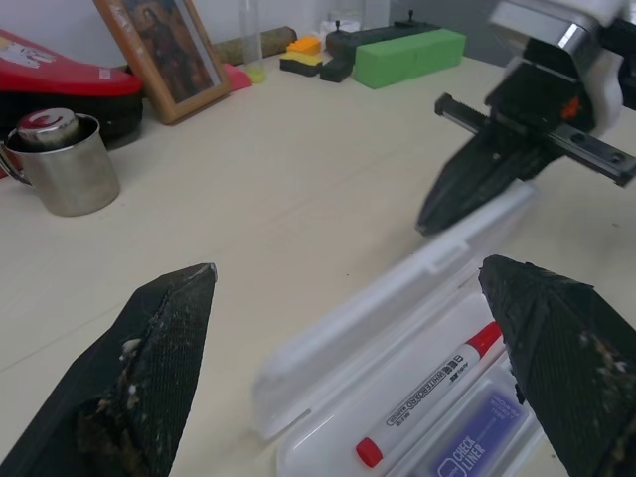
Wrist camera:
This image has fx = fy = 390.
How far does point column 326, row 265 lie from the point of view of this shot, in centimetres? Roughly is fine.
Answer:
33 centimetres
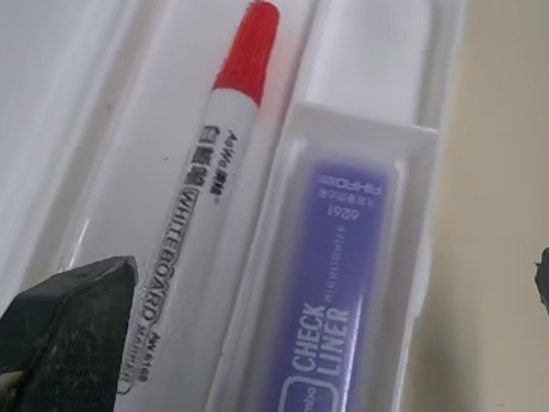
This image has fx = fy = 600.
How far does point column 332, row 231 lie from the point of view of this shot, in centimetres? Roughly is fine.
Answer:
15 centimetres
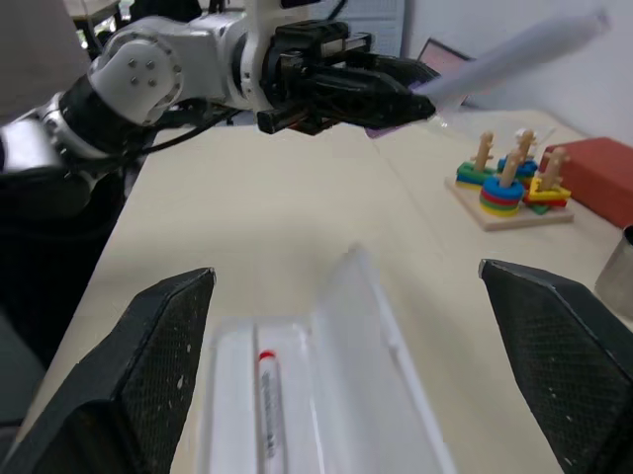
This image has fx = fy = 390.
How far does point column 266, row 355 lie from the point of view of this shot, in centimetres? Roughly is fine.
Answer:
34 centimetres
